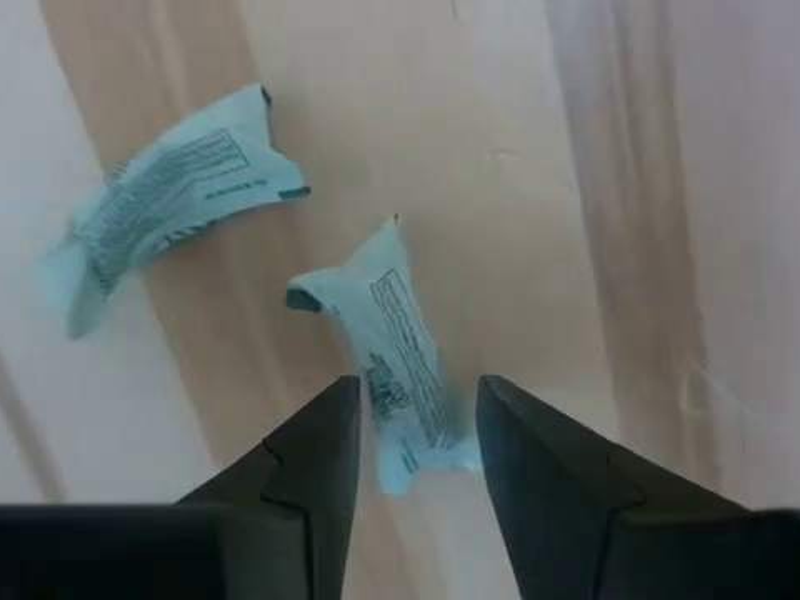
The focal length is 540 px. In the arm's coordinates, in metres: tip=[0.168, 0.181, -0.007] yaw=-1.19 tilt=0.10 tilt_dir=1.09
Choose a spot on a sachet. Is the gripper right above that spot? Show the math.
Sachet: pixel (399, 340)
Going straight down, the gripper lands at: (419, 392)
Error right in the picture ~ -0.004 m
Error up in the picture ~ 0.011 m
Picture right, in the arm's axes = (cos(yaw), sin(yaw)) = (cos(-1.19), sin(-1.19)) = (0.372, -0.928)
Picture up, in the arm's axes = (-sin(yaw), cos(yaw)) = (0.928, 0.372)
Move = error right * picture right + error up * picture up = -0.004 * (0.372, -0.928) + 0.011 * (0.928, 0.372) = (0.009, 0.008) m
Target = tip + move = (0.168, 0.181) + (0.009, 0.008) = (0.177, 0.189) m
Distance to move = sqrt(0.009**2 + 0.008**2) = 0.012 m
Lined up (within 0.02 m)? 0.012 < 0.02, so yes
